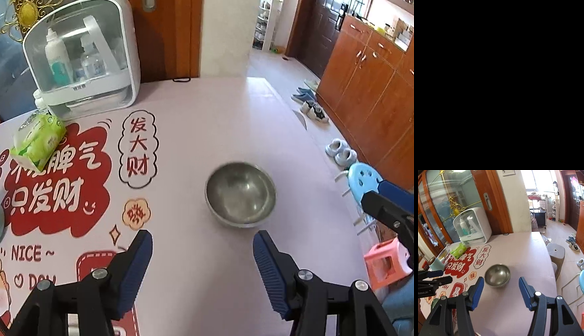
> How far away does the bench seen at (202, 117) sit from the point where this was shot, in inches?
18.5 inches
> I want to know how far the spot at (338, 152) is from the camera. (in inches)
55.6 inches
> What's the depth of the spot at (247, 111) in this frame, in inches?
19.6 inches
> Quick one: depth of the spot at (341, 206), in inches?
14.0 inches
> Taking depth into account, what's the distance between the spot at (91, 223) and the bench seen at (202, 117), in inches?
12.9 inches
> What's the 3D distance the spot at (94, 246) to the spot at (247, 111), in inches?
17.7 inches
> Is the spot at (91, 223) less than 20 inches away from where the picture was taken? Return a boolean.
true
> Estimate depth: the spot at (101, 48). (in inches)
13.1 inches
